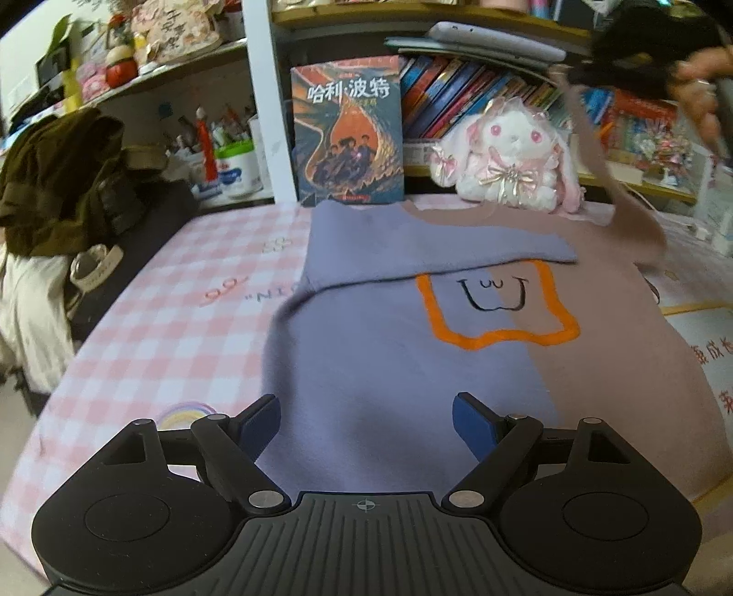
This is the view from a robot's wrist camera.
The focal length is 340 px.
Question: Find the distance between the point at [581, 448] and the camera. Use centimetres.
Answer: Approx. 7.1 cm

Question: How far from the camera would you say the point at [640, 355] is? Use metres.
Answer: Approx. 0.223 m

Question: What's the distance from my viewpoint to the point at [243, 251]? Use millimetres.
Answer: Approx. 420 mm

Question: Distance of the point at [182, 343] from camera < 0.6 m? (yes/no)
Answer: Yes

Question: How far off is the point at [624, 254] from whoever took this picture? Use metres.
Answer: Approx. 0.336 m

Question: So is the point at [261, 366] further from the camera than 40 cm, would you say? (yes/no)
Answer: No

